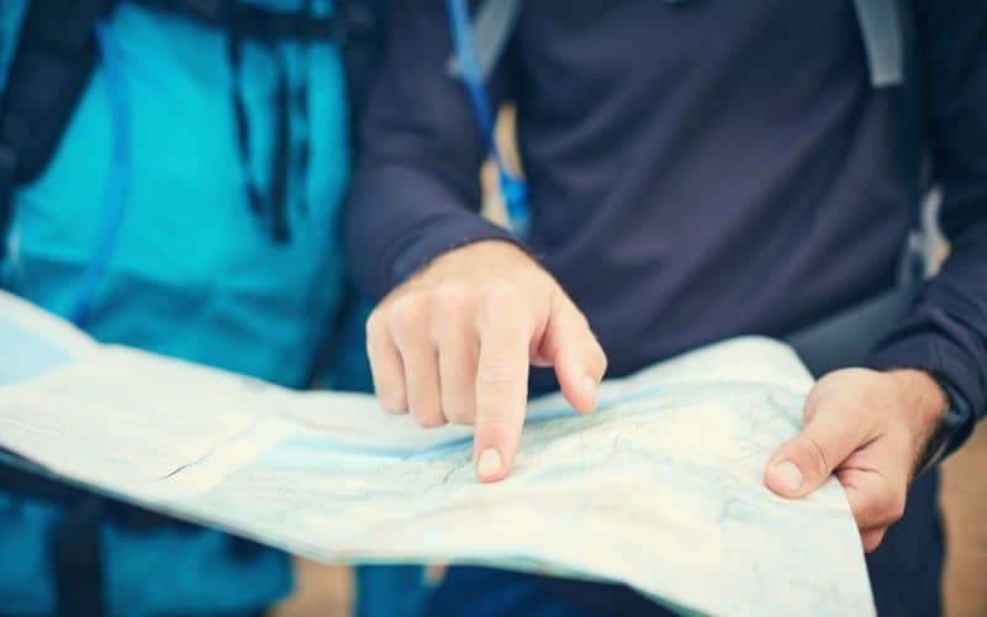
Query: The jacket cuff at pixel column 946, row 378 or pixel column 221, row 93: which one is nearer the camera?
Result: The jacket cuff at pixel column 946, row 378
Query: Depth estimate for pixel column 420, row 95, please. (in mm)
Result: 766 mm
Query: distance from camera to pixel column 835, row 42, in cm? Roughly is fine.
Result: 68 cm
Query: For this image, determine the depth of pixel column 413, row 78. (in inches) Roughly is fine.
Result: 30 in
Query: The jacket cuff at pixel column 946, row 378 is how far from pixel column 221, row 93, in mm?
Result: 517 mm
